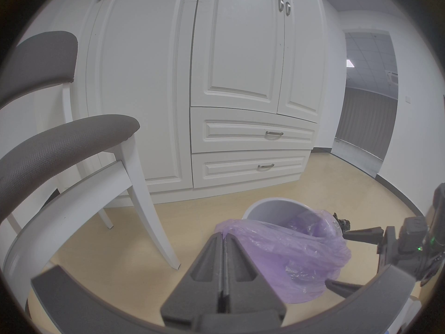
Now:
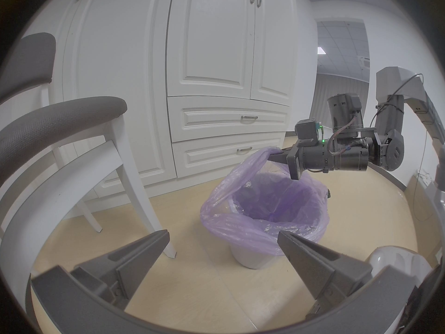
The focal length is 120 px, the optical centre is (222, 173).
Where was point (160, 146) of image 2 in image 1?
[179, 155]
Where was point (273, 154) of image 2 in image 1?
moved
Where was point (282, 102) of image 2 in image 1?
[310, 118]
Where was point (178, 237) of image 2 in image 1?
[185, 249]
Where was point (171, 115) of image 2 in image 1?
[193, 126]
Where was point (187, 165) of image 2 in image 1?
[205, 177]
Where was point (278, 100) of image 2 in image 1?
[306, 117]
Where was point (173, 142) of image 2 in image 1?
[192, 153]
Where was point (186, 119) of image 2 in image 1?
[208, 131]
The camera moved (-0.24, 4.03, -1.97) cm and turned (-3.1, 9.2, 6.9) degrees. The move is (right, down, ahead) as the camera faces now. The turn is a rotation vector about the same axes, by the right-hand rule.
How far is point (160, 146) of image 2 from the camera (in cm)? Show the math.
In image 1: (179, 155)
Lens distortion: too large to triangulate
Depth by eye ≈ 45.8 cm
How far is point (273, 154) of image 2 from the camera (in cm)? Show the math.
In image 1: it moved, so can't triangulate
Depth by eye ≈ 25.5 cm
